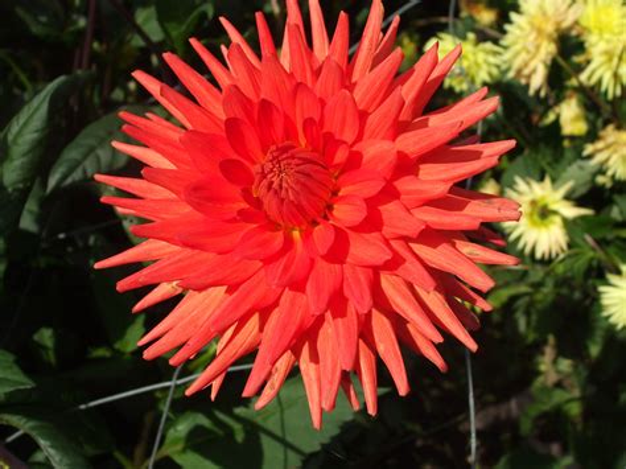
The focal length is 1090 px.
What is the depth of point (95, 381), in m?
0.516
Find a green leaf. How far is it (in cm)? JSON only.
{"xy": [90, 152], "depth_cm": 48.5}
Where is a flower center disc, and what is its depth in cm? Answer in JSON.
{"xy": [293, 185], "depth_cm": 38.2}
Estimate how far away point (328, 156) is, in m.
0.392
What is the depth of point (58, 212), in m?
0.545
